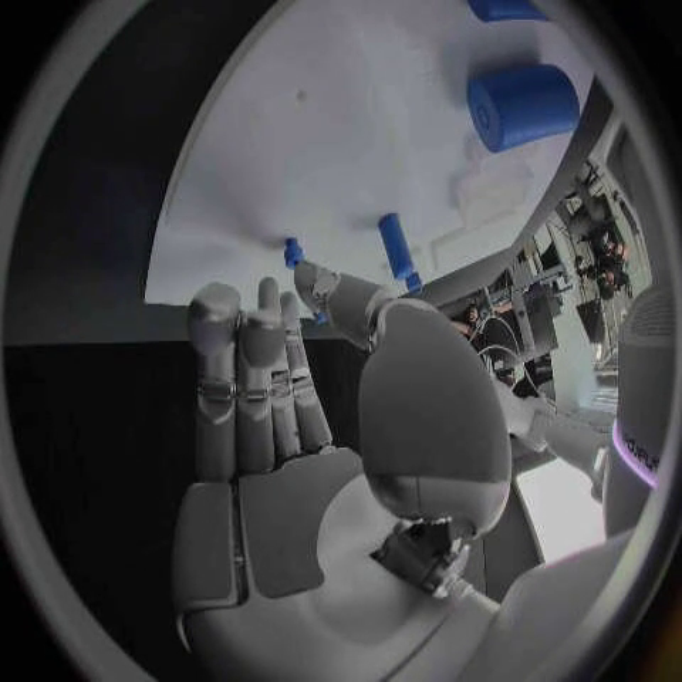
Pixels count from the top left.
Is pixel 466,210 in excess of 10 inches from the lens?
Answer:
No
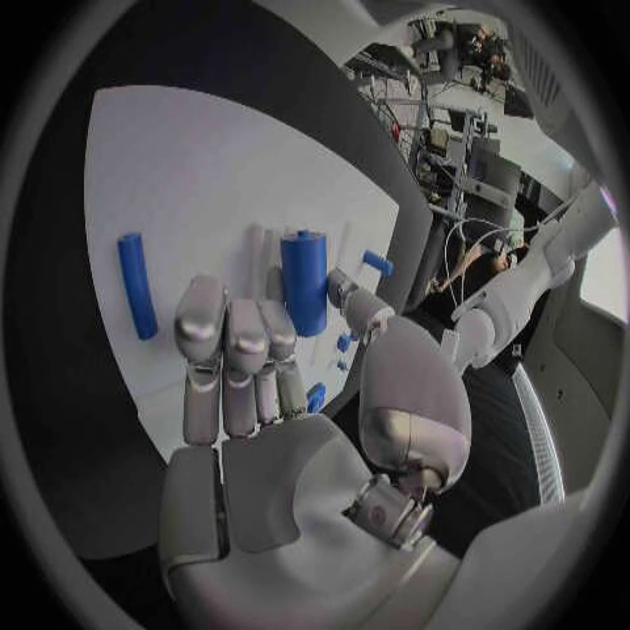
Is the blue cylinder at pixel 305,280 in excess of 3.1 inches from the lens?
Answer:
Yes
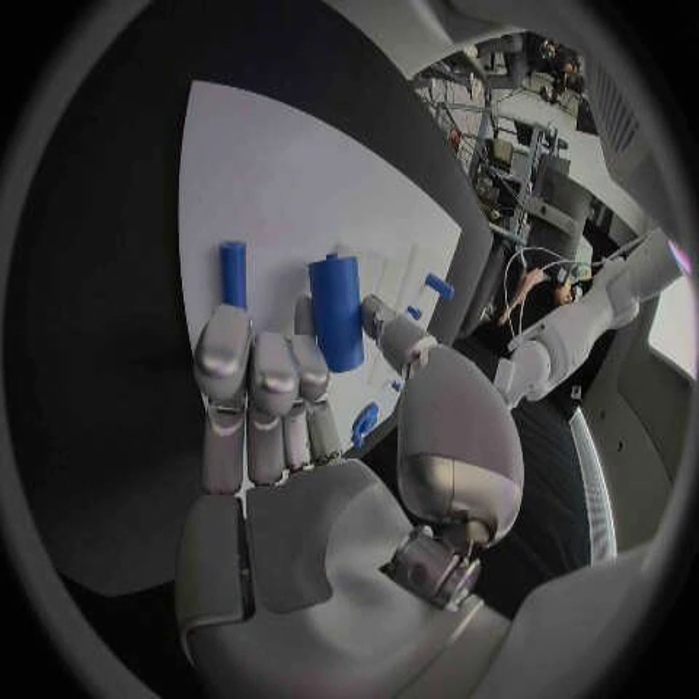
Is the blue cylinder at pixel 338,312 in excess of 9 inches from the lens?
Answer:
No
